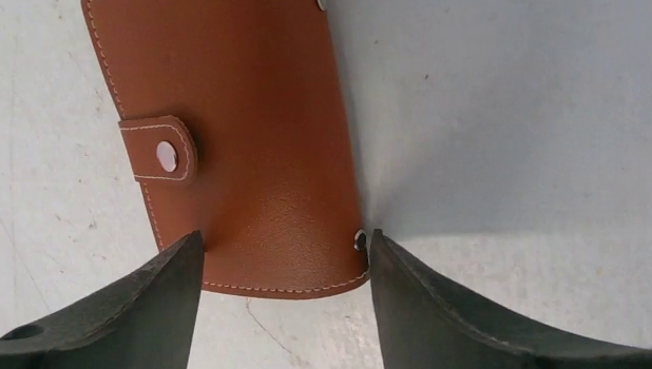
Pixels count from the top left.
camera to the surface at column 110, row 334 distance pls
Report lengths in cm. Roughly 7.0 centimetres.
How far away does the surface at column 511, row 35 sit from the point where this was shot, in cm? Roughly 12.0 centimetres.
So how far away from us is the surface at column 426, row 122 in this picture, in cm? Roughly 13.6 centimetres.
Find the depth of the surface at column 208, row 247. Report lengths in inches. Roughly 5.9 inches.
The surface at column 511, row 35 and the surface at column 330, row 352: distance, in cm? Roughly 13.2 centimetres.
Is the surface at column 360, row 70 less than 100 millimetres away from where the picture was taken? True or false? False.
